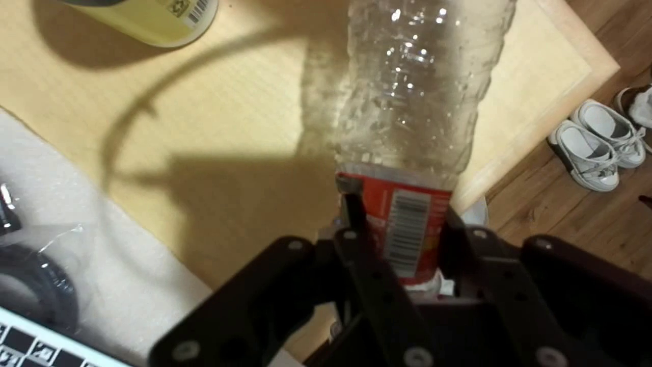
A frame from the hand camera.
distance from camera to the bottle located at (415, 112) (inches)? Digits only. 6.1
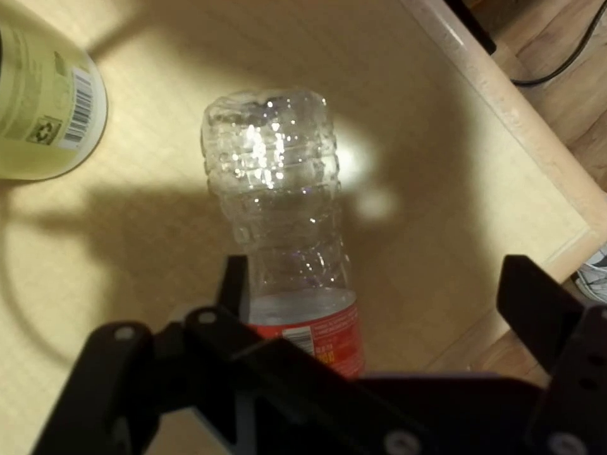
distance from camera to the light tan table located at (148, 253) (inches)? Digits only. 11.0
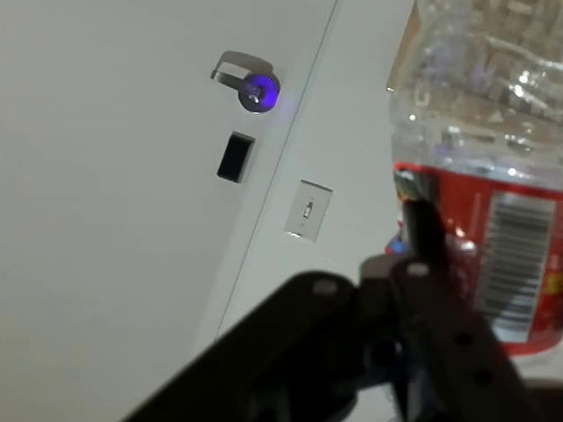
distance from camera to pixel (221, 30) (inches)? Digits only. 58.7
